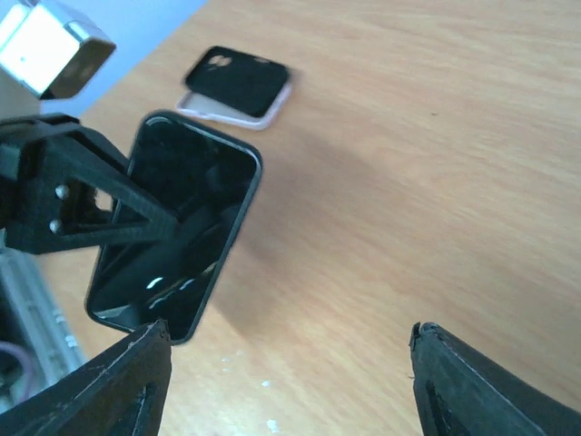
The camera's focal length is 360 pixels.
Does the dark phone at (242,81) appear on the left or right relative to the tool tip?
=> left
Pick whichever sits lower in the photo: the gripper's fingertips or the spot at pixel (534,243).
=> the gripper's fingertips
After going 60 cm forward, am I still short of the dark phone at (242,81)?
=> no
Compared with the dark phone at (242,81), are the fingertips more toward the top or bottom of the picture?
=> bottom
